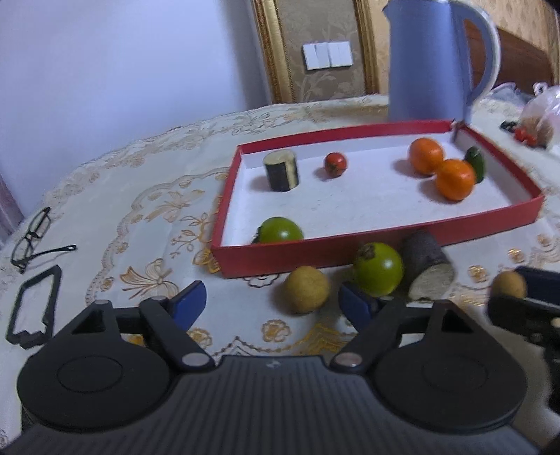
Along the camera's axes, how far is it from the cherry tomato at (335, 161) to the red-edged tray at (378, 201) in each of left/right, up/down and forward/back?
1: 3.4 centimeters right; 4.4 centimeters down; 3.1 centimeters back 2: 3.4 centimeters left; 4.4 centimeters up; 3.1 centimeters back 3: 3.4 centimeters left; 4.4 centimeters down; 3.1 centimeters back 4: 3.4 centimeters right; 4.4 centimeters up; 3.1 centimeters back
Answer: 1: 3.4 centimeters right; 4.4 centimeters down; 3.1 centimeters back
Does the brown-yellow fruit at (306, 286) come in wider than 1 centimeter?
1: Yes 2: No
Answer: 1: Yes
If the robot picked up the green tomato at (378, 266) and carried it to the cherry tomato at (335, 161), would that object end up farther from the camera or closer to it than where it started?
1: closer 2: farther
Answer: 2: farther
